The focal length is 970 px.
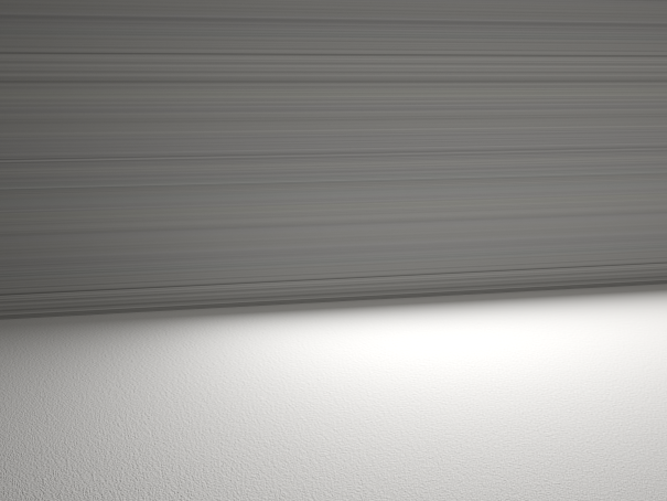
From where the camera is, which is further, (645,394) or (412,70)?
(412,70)

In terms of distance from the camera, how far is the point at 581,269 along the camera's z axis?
4.15 m

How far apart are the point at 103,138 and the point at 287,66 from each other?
722 mm

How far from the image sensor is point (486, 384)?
311 centimetres

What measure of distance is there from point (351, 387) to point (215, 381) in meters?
0.42

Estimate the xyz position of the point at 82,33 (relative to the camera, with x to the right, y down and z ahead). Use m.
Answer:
(-0.88, -0.76, 3.33)

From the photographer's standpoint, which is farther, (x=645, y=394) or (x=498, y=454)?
(x=645, y=394)

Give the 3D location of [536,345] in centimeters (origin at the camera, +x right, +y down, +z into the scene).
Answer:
(71, 33, 347)

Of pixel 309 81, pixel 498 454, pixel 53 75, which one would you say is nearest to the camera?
pixel 498 454

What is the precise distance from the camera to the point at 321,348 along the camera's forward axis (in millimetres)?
3360

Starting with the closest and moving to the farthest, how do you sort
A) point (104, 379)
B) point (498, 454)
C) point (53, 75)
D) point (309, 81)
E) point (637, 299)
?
point (498, 454)
point (104, 379)
point (53, 75)
point (309, 81)
point (637, 299)

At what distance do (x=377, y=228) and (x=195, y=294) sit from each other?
76cm

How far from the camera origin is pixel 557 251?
13.4ft

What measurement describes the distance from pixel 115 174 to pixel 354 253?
0.98 meters

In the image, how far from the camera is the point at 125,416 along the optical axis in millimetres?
2760

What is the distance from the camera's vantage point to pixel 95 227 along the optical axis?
3.52 meters

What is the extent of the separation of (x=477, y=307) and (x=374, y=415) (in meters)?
1.14

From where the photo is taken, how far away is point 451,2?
12.1 ft

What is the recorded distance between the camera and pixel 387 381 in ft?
10.2

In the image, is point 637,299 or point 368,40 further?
point 637,299

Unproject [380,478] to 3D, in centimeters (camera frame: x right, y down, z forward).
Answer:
(12, 57, 249)

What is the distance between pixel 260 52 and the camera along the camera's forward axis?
353 centimetres

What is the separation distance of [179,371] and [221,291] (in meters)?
0.66
